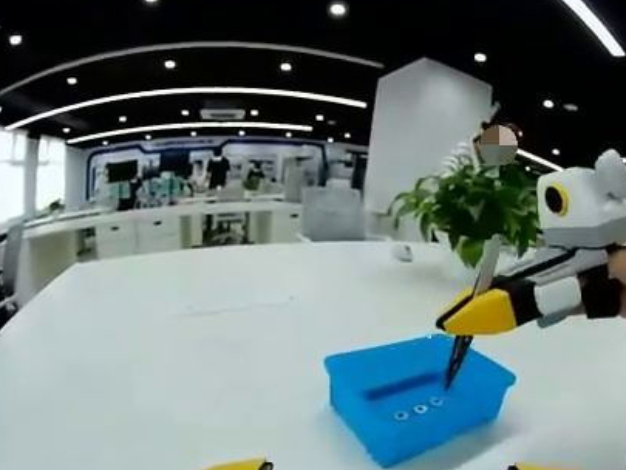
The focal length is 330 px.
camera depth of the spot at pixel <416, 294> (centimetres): 67
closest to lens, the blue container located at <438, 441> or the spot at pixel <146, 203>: blue container located at <438, 441>
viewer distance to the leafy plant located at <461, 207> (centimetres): 71
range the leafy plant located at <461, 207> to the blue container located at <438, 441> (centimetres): 59
